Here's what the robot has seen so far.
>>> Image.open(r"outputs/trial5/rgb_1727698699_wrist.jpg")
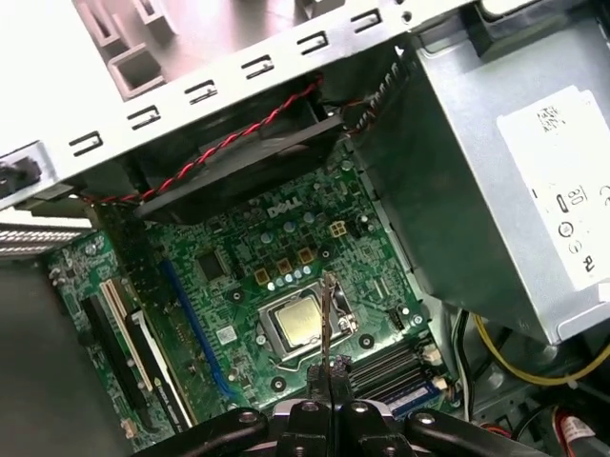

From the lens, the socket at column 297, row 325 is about 0.284 m away.
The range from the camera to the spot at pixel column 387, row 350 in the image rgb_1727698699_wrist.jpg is 0.292 m.
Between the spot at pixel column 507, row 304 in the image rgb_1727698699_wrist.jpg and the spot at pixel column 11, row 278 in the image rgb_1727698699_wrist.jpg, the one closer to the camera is the spot at pixel column 507, row 304 in the image rgb_1727698699_wrist.jpg.
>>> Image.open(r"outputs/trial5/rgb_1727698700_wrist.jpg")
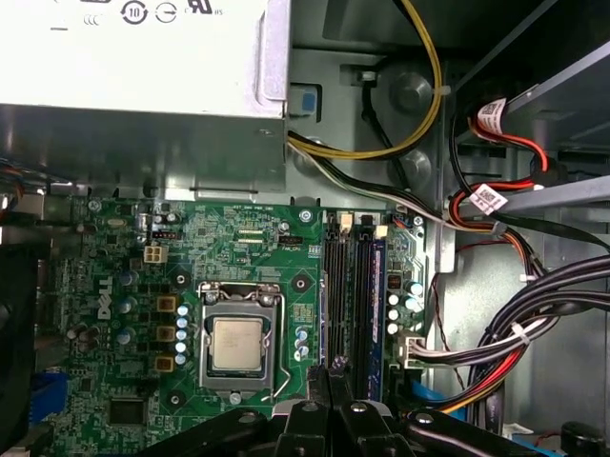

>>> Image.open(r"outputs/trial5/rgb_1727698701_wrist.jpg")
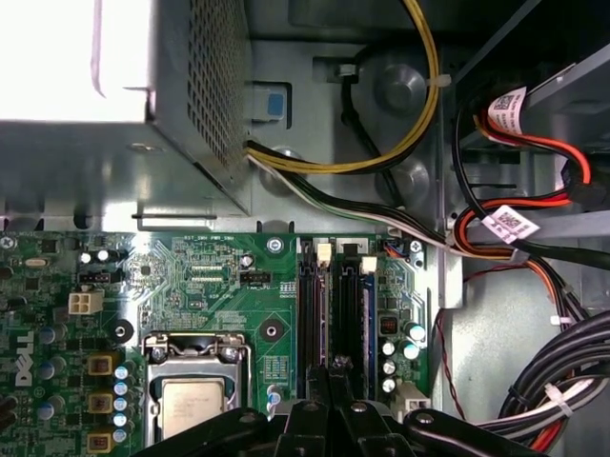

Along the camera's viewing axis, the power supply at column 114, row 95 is 0.052 m out.
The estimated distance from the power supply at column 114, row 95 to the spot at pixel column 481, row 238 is 0.164 m.
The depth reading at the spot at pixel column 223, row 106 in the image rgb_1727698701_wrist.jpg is 0.115 m.
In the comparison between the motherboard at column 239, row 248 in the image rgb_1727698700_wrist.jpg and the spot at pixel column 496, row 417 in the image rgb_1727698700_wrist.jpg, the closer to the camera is the spot at pixel column 496, row 417 in the image rgb_1727698700_wrist.jpg.
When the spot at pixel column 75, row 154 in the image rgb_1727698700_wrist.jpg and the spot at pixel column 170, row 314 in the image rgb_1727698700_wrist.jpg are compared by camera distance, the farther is the spot at pixel column 170, row 314 in the image rgb_1727698700_wrist.jpg.
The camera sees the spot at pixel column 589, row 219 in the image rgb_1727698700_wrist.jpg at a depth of 0.209 m.
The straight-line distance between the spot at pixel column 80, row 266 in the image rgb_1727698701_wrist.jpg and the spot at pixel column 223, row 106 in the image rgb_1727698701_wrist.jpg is 0.127 m.
